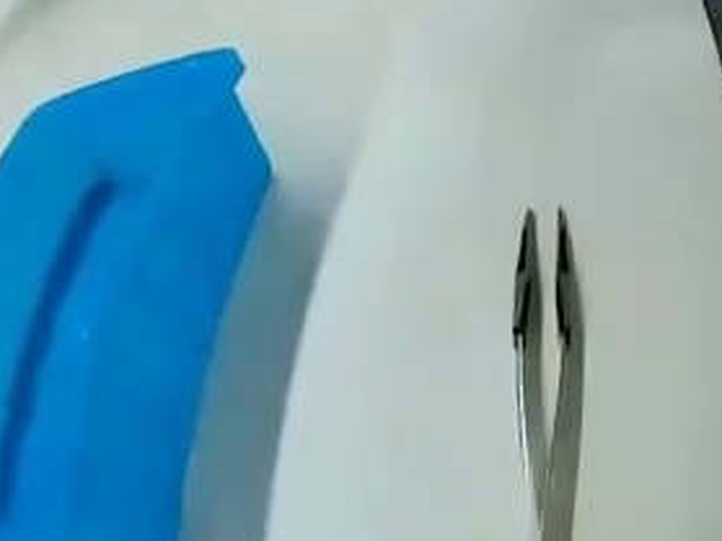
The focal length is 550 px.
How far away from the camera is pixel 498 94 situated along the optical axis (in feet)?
0.650

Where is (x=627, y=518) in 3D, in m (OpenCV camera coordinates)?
(0.062, 0.061, 0.111)

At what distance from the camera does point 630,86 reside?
0.184 metres

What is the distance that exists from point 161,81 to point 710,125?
0.201 m

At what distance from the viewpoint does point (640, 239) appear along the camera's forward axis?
0.149m

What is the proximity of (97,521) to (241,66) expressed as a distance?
0.448 feet

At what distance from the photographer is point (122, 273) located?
0.131 m

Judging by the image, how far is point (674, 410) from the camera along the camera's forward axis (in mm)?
121

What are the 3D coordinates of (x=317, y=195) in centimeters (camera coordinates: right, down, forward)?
(-1.6, -2.7, 19.5)

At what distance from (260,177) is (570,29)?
0.144 m

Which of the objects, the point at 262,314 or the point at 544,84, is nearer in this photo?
the point at 262,314

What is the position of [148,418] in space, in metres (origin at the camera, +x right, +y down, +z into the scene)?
(-0.061, 0.037, 0.139)

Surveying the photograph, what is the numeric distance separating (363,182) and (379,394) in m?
0.078

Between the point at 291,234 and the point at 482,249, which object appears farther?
the point at 291,234

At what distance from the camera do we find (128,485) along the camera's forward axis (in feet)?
0.420

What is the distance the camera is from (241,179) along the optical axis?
18.5 cm

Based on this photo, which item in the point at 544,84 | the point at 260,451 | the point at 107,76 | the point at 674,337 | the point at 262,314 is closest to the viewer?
the point at 674,337

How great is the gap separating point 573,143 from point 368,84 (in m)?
0.091

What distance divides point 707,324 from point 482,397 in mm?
68

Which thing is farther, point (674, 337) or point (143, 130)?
point (143, 130)

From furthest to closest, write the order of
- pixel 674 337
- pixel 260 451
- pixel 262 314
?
pixel 262 314, pixel 260 451, pixel 674 337

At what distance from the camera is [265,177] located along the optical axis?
19.9 centimetres

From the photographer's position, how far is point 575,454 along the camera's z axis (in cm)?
12.4
